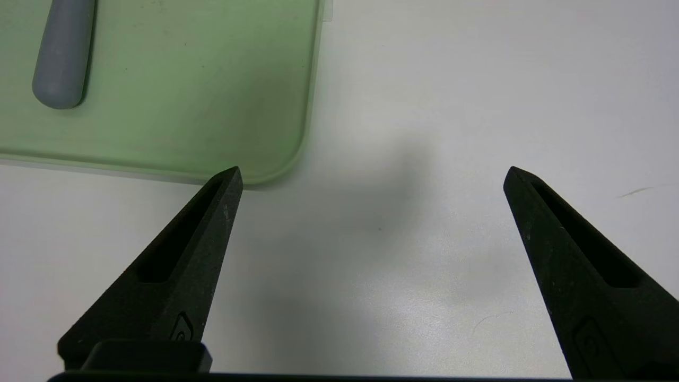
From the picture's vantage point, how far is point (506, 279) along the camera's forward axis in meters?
0.20

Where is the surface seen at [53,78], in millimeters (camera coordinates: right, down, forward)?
(-169, -67, 199)

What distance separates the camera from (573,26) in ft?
0.70

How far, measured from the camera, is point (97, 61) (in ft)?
0.72

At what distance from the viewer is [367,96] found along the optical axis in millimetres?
216

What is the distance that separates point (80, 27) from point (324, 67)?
0.494 ft

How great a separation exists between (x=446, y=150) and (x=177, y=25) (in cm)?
19.0

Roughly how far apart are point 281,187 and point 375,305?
0.09 metres

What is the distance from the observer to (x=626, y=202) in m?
0.20

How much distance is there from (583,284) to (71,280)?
265 mm

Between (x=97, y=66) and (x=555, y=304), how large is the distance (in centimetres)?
27.4

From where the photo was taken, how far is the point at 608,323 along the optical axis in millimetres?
65

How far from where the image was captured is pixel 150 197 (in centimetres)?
21.6

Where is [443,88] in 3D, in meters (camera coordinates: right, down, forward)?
(0.063, -0.065, 0.215)

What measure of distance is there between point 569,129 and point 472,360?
15.2 centimetres

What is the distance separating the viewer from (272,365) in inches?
8.11

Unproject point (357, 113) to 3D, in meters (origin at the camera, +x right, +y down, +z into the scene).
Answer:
(0.010, -0.050, 0.215)

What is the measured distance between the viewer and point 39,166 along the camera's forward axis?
0.22 meters
